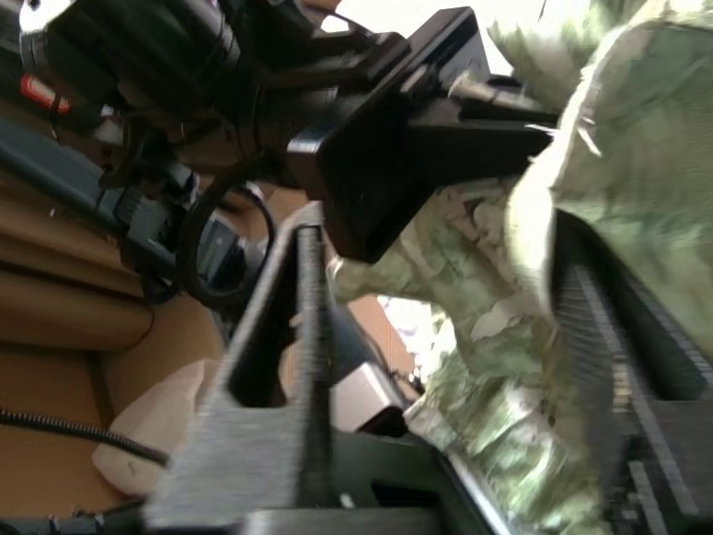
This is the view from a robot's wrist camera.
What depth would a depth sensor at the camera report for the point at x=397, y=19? Somewhere near 2.4 feet.
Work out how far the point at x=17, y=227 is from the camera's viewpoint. About 4.8 feet from the camera.
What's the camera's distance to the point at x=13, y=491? About 4.6 feet.
